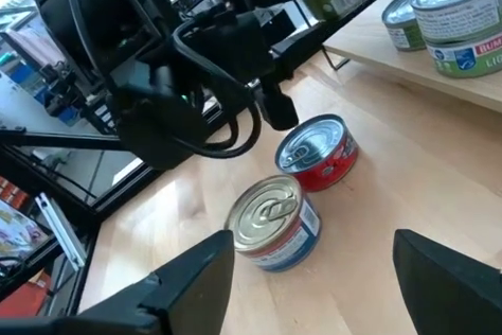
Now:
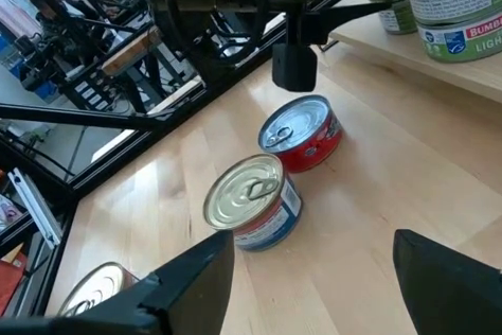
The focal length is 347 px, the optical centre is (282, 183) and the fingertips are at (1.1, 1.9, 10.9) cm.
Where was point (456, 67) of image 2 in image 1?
[468, 82]
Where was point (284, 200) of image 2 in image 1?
[303, 220]
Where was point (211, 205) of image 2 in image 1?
[231, 226]
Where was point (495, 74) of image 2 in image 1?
out of view
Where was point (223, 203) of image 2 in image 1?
[244, 224]
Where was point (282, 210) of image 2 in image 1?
[301, 230]
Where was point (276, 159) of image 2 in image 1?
[294, 179]
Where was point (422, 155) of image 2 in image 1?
[439, 172]
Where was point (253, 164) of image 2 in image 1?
[271, 185]
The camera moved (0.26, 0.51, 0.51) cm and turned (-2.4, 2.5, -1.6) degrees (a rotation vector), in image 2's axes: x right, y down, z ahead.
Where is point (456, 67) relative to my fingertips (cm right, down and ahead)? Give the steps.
In image 1: (468, 82)
Lens distortion: small
Without the rotation = (468, 82) rotated by (2.4, -2.5, 1.6) degrees = (454, 73)
Shift in y = 73 − 67 = 6 px, too small to triangulate
Estimated depth ≈ 26.9 cm
Right of the camera ≈ 13.7 cm
Down from the camera ≈ -9.1 cm
Offset = (right, down, depth) − fingertips = (13.7, -9.1, 26.9) − (1.1, 1.9, 10.9) = (12.6, -11.0, 16.0) cm
Would the fingertips close on that exact spot? no
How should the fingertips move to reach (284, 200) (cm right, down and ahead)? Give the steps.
In image 1: (303, 220)
Lens distortion: small
Without the rotation = (303, 220) rotated by (2.4, -2.5, 1.6) degrees = (287, 206)
Shift in y = 206 − 200 = 6 px, too small to triangulate
Estimated depth ≈ 29.5 cm
Right of the camera = (x − centre x) × depth / focal length = (284 − 282) × 29.5 / 347 = 0.2 cm
Down from the camera = (y − centre y) × depth / focal length = (200 − 183) × 29.5 / 347 = 1.4 cm
Offset = (right, down, depth) − fingertips = (0.2, 1.4, 29.5) − (1.1, 1.9, 10.9) = (-0.9, -0.5, 18.6) cm
Would the fingertips close on that exact spot? no
